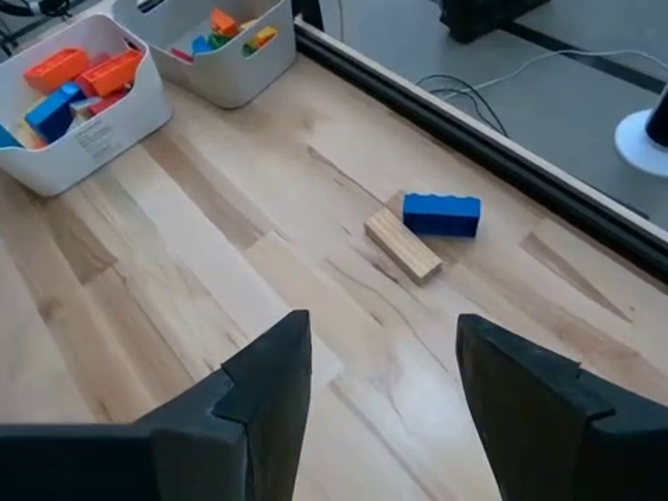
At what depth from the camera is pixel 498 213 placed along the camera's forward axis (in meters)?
0.405

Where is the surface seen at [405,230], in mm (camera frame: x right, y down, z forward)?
(63, -17, 392)

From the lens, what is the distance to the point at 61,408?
369 mm

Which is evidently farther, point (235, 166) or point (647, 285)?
point (235, 166)

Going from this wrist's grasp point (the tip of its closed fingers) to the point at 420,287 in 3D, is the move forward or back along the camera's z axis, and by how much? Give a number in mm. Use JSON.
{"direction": "forward", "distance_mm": 270}

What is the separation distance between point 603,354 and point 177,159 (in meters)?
0.450

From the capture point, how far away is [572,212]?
381 mm

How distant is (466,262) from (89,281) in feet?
1.152

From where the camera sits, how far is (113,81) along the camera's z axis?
1.631ft

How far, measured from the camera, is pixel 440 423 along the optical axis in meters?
0.320

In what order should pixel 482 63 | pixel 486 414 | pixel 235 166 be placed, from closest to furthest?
pixel 486 414 → pixel 235 166 → pixel 482 63

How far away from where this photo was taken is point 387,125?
1.583ft

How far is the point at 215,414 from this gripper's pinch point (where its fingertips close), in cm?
5.7

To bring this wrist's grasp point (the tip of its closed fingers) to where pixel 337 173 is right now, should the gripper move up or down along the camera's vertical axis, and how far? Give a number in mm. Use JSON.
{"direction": "up", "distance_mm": 98}

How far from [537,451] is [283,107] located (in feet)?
1.653

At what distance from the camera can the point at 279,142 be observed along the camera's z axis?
0.494 m

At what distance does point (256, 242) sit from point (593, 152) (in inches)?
55.95

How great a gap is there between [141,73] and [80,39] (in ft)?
0.415

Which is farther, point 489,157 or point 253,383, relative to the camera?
point 489,157

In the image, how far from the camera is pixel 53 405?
37.2 cm

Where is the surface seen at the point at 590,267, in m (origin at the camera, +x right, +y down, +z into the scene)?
(0.211, 0.014, 0.364)

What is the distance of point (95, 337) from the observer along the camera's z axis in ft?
1.312

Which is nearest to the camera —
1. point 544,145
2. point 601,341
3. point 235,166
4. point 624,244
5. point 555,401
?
point 555,401

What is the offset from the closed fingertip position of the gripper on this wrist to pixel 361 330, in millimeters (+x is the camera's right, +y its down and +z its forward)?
(10, 46, 258)

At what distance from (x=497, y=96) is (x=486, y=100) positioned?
0.047m

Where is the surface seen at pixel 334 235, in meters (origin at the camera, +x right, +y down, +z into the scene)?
(0.001, -0.013, 0.419)

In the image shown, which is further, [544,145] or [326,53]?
[544,145]
